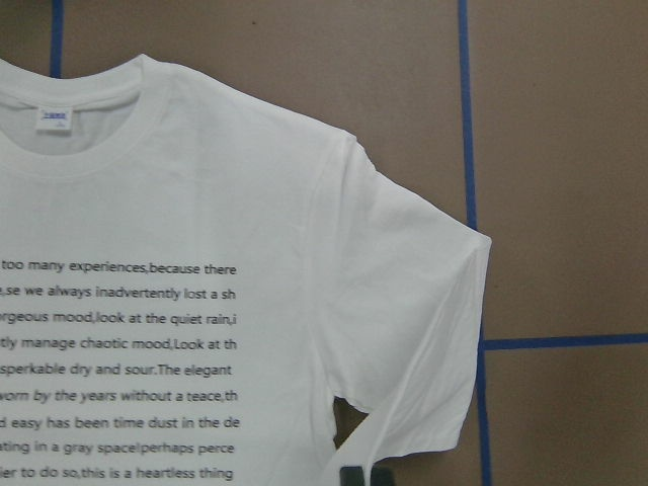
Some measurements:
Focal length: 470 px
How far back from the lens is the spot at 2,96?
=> 43.3 centimeters.
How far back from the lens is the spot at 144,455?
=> 41.3 centimeters.
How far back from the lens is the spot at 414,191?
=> 46.3 centimeters.
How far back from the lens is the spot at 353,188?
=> 45.8 centimeters.
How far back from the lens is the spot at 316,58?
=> 46.8 centimeters.
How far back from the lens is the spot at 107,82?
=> 44.5 centimeters.
